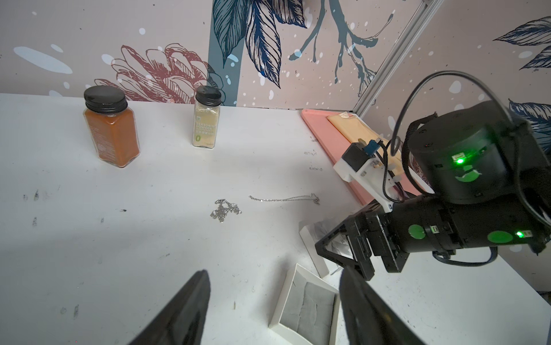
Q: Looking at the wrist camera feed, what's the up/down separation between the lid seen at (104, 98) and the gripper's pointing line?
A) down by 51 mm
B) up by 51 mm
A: B
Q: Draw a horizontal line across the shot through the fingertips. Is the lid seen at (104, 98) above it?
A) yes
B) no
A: A
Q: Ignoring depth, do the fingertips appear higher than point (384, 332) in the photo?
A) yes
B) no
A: A
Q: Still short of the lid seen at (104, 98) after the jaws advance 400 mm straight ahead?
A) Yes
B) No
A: B
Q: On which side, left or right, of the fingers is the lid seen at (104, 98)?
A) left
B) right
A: A
